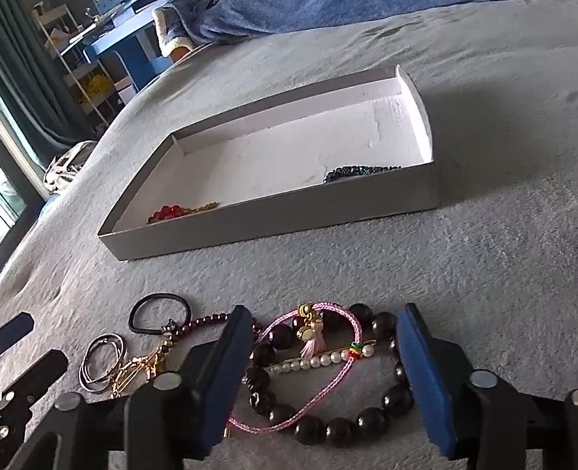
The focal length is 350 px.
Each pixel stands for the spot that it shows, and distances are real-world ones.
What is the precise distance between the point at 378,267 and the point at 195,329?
0.407ft

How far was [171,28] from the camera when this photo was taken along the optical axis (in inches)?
37.09

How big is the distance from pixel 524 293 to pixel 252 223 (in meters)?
0.180

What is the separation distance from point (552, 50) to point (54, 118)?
7.423 ft

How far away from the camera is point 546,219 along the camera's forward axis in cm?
17.2

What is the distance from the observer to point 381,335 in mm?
164

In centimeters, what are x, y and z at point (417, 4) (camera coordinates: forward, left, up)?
(71.6, -31.7, 59.4)

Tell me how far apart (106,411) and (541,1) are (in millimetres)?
969

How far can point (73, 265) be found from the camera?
0.364 metres

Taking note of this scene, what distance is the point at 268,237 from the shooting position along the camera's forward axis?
0.258 metres

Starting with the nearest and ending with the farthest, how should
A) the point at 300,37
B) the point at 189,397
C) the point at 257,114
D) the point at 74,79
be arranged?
the point at 189,397, the point at 257,114, the point at 300,37, the point at 74,79

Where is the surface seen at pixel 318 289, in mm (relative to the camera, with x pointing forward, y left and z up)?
(208, -17, -32)

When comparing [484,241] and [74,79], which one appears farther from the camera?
[74,79]

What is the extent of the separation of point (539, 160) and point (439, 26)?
451 mm

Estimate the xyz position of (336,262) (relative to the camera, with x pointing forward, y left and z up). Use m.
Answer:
(0.217, -0.029, -0.017)

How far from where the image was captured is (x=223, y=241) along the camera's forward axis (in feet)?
0.880

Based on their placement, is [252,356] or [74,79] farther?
[74,79]

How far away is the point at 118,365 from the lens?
0.729 ft

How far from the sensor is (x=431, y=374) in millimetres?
77

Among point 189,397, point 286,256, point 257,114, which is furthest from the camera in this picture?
point 257,114

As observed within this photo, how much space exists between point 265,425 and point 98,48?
192.5 centimetres

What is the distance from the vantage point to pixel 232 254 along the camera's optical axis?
0.855 ft

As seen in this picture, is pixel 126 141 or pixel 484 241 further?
pixel 126 141
